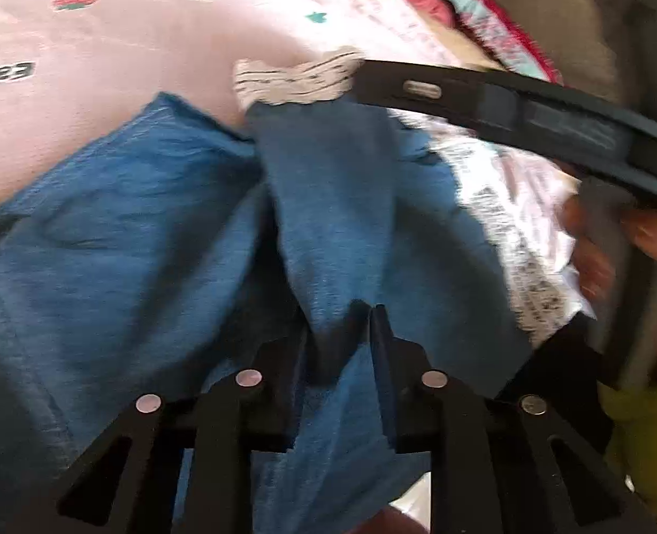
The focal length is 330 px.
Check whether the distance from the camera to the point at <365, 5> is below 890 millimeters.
yes
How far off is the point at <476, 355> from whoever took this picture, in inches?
6.6 inches
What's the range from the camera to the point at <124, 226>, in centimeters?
11.1 centimeters
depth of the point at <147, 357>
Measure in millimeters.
96 millimeters
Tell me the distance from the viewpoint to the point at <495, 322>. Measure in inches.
7.3 inches
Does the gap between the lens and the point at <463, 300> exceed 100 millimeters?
yes
